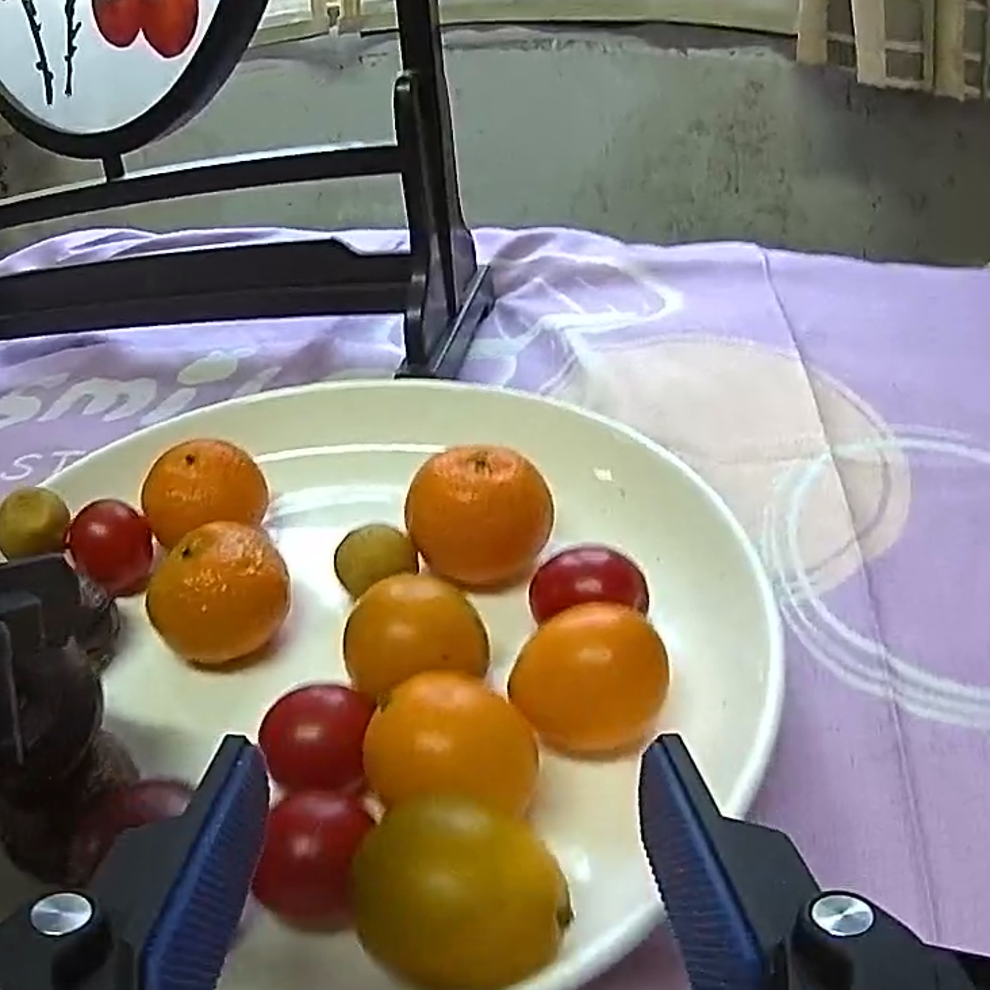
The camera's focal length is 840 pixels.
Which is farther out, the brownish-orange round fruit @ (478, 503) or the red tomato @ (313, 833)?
the brownish-orange round fruit
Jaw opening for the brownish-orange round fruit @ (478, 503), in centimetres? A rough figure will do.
4 centimetres
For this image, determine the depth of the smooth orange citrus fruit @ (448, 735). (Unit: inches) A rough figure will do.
7 inches
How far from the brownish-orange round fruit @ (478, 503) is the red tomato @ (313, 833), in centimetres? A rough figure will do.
11 centimetres
